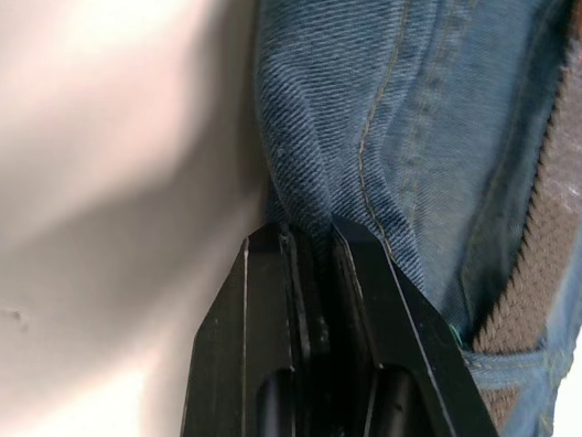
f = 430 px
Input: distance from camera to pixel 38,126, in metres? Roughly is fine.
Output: 0.08
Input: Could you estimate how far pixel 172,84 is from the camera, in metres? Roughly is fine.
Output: 0.09
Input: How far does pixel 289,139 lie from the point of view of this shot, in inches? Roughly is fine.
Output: 3
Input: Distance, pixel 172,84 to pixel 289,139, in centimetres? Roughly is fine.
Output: 3
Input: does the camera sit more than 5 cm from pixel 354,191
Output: Yes
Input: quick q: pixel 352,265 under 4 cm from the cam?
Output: No
